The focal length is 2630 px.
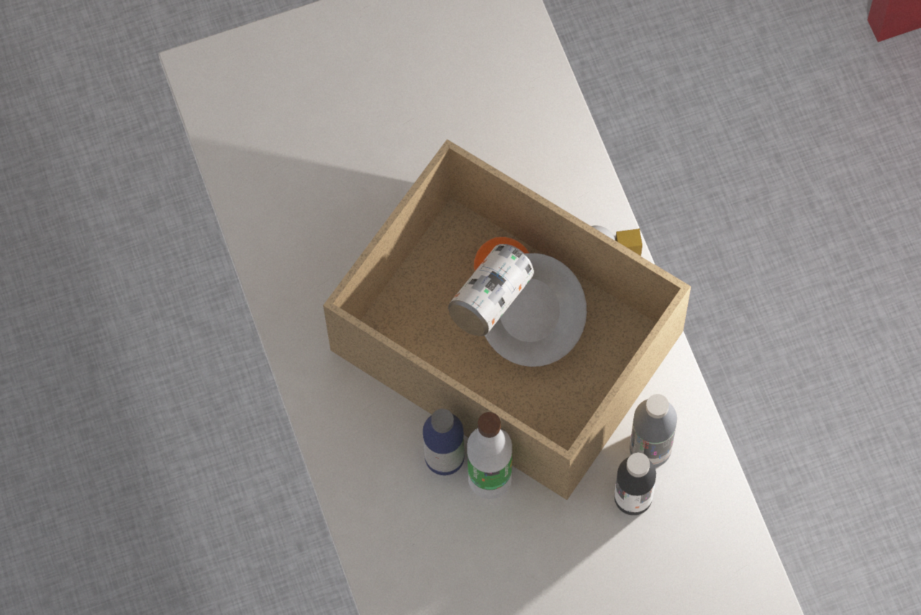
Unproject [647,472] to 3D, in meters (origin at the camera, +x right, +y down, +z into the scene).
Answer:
(0.249, 0.220, 3.513)

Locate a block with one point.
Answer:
(630, 240)

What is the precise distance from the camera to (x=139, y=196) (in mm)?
4669

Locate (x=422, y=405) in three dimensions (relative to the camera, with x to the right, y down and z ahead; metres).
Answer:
(-0.053, 0.137, 3.680)

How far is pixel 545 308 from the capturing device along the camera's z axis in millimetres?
3696

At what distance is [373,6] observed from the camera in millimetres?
3934

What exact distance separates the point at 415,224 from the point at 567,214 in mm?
235

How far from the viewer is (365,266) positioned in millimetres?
3615

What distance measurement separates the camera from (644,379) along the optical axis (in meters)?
3.655

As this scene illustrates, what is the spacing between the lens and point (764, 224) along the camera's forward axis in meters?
4.631

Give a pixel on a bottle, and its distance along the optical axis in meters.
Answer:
(654,429), 3.529 meters

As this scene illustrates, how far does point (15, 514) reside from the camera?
4.450 m

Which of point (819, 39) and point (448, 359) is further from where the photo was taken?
point (819, 39)

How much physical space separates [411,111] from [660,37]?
102.3 cm

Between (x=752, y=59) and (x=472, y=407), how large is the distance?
4.701 ft

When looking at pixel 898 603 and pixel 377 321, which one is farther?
pixel 898 603

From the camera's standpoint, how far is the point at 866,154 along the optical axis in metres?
4.679

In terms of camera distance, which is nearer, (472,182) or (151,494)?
(472,182)

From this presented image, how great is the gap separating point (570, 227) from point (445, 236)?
236 mm
